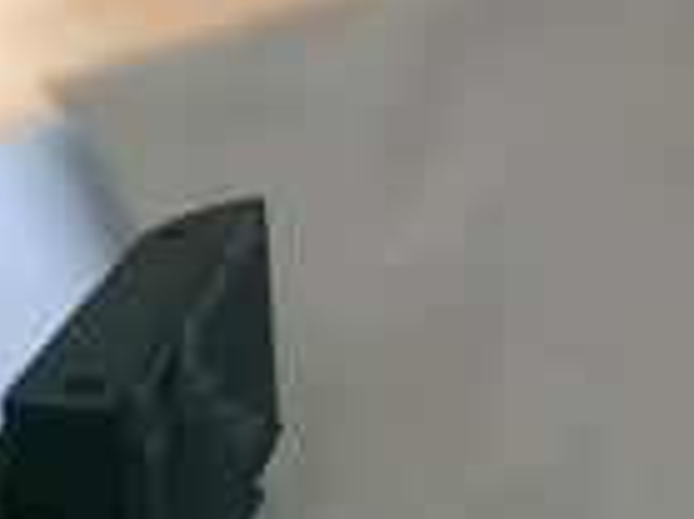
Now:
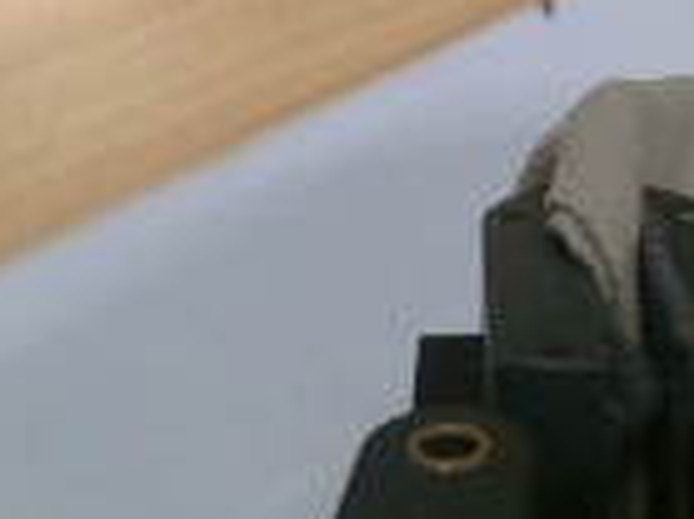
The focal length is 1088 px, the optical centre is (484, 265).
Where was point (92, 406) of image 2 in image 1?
[25, 228]
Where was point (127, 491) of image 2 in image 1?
[49, 276]
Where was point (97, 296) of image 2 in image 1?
[29, 166]
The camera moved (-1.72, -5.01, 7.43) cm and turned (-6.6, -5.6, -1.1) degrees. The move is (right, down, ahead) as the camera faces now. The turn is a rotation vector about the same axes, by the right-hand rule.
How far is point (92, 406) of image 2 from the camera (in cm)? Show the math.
Match in image 1: (25, 228)
Lens distortion: small
Corrected for the turn = (25, 228) rotated by (6.6, 5.6, 1.1) degrees = (144, 97)
Shift in y = 97 − 406 = -309 px
Pixels from centre = 97 − 265 = -168 px
Depth = (focal length × move down − pixels from centre × move ahead) ÷ shift = (1088 × (-5.01) − (-168) × 7.43) ÷ (-309) = (-5450.88 − (-1248.24)) ÷ (-309) = -4202.64 ÷ (-309) = 13.6 cm
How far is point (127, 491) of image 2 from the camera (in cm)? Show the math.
Match in image 1: (49, 276)
Lens distortion: small
Corrected for the turn = (49, 276) rotated by (6.6, 5.6, 1.1) degrees = (167, 145)
Shift in y = 145 − 491 = -346 px
Pixels from centre = 145 − 265 = -120 px
Depth = (focal length × move down − pixels from centre × move ahead) ÷ shift = (1088 × (-5.01) − (-120) × 7.43) ÷ (-346) = (-5450.88 − (-891.6)) ÷ (-346) = -4559.28 ÷ (-346) = 13.2 cm
